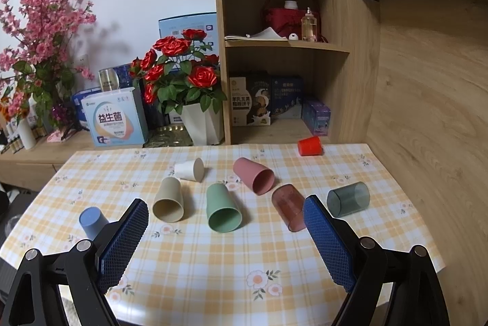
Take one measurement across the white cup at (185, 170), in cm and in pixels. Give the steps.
Physical size ≈ 8.2 cm
Edge pixels: (174, 170), (204, 170)
Size in pixels = 204 - 174 = 30 px
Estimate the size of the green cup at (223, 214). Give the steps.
Physical size ≈ 11.3 cm
Edge pixels: (218, 183), (227, 232)
Size in pixels = √((227 - 218)² + (232 - 183)²) = 50 px
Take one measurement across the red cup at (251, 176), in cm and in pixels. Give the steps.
Physical size ≈ 6.3 cm
Edge pixels: (245, 184), (261, 164)
Size in pixels = √((261 - 245)² + (184 - 164)²) = 26 px
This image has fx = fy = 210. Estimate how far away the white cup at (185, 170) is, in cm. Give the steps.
Depth = focal length × physical size / size in pixels = 210 × 8.2 / 30 = 57.4 cm
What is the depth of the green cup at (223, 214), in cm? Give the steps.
Depth = focal length × physical size / size in pixels = 210 × 11.3 / 50 = 47.5 cm
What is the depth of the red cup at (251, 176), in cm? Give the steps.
Depth = focal length × physical size / size in pixels = 210 × 6.3 / 26 = 50.9 cm
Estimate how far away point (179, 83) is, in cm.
58.9
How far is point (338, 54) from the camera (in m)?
0.630
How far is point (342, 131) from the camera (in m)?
0.691
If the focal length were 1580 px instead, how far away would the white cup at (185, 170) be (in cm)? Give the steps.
Depth = focal length × physical size / size in pixels = 1580 × 8.2 / 30 = 431.9 cm
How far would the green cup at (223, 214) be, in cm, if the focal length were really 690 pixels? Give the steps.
Depth = focal length × physical size / size in pixels = 690 × 11.3 / 50 = 155.9 cm
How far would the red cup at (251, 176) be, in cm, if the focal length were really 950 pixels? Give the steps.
Depth = focal length × physical size / size in pixels = 950 × 6.3 / 26 = 230.2 cm
